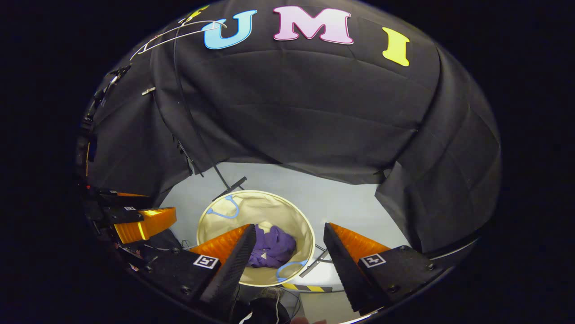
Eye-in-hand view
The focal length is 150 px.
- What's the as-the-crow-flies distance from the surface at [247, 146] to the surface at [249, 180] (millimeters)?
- 287 mm.
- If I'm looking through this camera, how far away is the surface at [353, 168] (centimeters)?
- 89.7 cm.
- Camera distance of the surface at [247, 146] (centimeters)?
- 92.7 cm.
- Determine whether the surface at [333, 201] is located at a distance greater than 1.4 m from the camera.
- No.
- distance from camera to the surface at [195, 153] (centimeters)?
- 99.0 cm.
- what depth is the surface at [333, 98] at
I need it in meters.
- 0.555 m.
